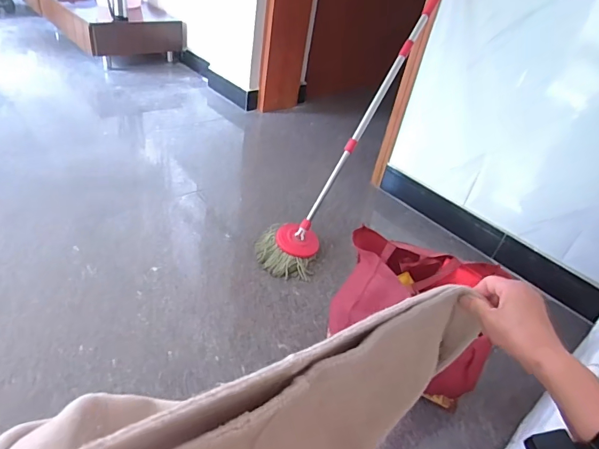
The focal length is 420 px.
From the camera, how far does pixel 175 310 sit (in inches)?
49.25

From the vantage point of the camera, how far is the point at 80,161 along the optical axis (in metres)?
1.842

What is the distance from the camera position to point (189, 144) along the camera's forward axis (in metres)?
2.145

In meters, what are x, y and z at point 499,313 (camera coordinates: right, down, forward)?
(0.216, 0.097, 0.459)

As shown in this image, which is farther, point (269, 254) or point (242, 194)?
point (242, 194)

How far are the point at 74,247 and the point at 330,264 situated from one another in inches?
35.36

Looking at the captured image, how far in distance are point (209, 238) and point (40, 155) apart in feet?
3.162

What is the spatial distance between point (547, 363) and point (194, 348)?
0.941 metres

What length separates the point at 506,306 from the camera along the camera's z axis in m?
0.461

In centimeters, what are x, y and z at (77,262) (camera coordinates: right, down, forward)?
(-73.2, 12.6, 135.3)

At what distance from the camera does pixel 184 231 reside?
1588 millimetres

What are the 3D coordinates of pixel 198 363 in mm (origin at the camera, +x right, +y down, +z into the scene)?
(-274, 375, 1116)

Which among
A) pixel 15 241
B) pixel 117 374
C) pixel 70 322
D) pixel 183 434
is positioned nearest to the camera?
pixel 183 434

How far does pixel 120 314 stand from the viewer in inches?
47.40

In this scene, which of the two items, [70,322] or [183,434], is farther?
[70,322]

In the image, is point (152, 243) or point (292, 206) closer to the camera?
point (152, 243)

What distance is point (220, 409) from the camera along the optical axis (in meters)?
0.217

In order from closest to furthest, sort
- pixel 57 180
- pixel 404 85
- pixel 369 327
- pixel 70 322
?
pixel 369 327 → pixel 70 322 → pixel 57 180 → pixel 404 85

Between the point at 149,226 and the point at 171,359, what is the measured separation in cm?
62.7

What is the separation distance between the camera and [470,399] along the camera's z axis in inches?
44.12

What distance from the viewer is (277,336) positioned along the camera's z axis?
123.0 centimetres

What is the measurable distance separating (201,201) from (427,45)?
121.2 centimetres

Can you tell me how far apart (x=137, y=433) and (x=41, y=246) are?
145.0 cm
